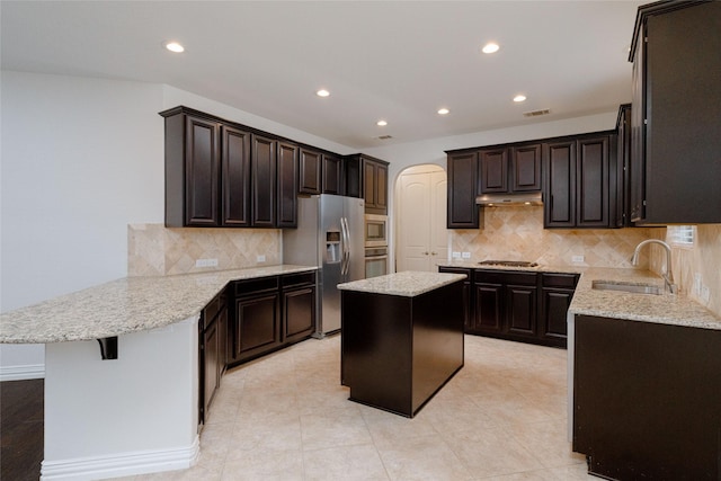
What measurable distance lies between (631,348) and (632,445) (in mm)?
490

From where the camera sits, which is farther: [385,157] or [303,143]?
[385,157]

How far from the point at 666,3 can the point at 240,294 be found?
3.51 metres

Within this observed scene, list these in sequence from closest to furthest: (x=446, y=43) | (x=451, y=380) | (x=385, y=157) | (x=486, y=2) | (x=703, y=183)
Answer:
(x=703, y=183), (x=486, y=2), (x=446, y=43), (x=451, y=380), (x=385, y=157)

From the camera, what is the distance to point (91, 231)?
3312 mm

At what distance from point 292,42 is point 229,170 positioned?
150 cm

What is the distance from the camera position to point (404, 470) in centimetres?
197

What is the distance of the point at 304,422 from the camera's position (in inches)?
97.5

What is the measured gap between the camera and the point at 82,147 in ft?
10.8

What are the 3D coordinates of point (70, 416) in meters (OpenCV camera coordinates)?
(-1.50, 0.91, 1.88)

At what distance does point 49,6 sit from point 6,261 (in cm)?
219

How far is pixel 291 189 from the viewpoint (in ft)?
14.5

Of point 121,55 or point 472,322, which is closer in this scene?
point 121,55

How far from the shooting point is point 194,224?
342 cm

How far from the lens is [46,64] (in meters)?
3.04

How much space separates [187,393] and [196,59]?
8.35 ft

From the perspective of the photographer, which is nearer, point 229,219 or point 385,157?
point 229,219

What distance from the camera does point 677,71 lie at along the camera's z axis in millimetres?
1718

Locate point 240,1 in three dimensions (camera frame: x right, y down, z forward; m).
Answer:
(-0.74, -1.48, 2.24)

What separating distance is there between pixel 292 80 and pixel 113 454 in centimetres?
307

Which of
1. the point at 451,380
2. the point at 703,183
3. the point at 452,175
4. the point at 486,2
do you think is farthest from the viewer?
the point at 452,175

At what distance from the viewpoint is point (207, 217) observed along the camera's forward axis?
351cm

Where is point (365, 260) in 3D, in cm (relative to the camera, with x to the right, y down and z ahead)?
(7, 29, 515)
